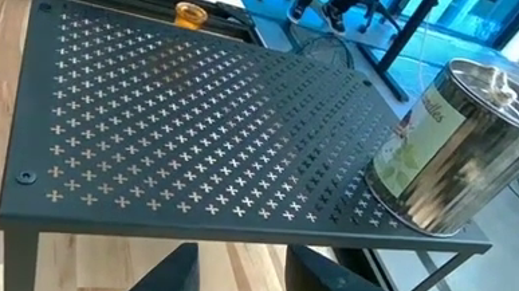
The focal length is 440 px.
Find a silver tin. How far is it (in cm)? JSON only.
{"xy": [466, 142], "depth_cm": 24.6}
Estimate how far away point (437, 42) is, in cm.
376.6
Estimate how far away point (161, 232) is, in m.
0.219
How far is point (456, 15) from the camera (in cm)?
392.1
